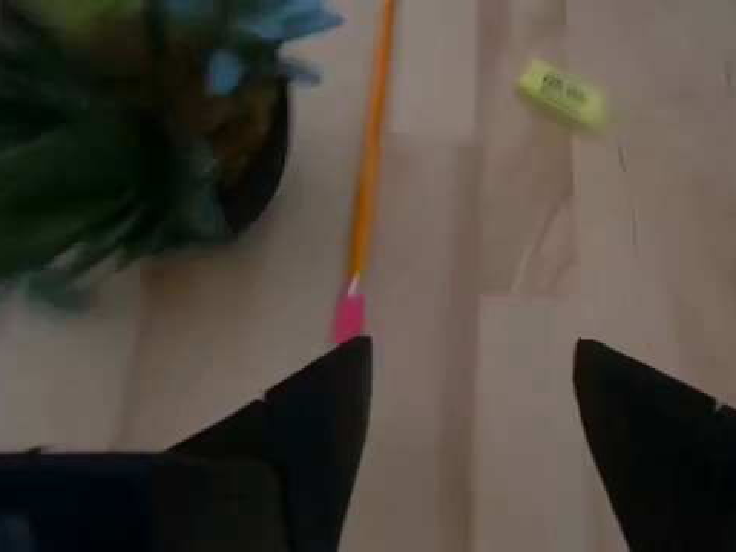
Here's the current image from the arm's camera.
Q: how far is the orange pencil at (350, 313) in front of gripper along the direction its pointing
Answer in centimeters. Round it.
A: 10 cm
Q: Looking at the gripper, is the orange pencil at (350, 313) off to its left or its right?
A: left
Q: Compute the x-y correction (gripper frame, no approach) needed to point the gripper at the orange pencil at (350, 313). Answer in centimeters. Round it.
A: left 5 cm and down 3 cm
